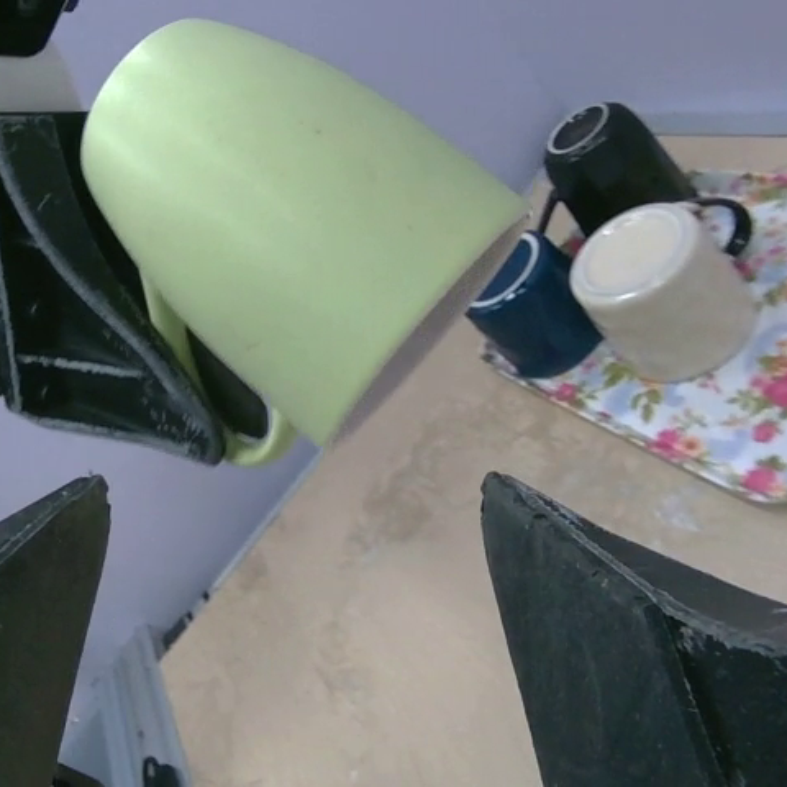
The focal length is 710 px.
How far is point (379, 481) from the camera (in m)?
0.652
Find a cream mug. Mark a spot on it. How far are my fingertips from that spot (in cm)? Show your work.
Where the fingertips would meet: at (288, 529), depth ≈ 14.8 cm
Cream mug: at (663, 291), depth ≈ 42.1 cm
Forward = object depth − fingertip depth = 42.1 − 14.8 = 27.3 cm
Right of the fingertips ≈ 21.9 cm
Down from the fingertips ≈ -9.3 cm
Distance = √(forward² + right² + down²) = √(27.3² + 21.9² + (-9.3)²) = 36.2 cm
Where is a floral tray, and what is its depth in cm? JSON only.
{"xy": [755, 425], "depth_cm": 42.0}
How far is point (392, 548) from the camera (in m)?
0.593
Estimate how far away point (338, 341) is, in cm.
16.1
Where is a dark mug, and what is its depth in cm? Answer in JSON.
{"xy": [527, 312], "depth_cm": 51.9}
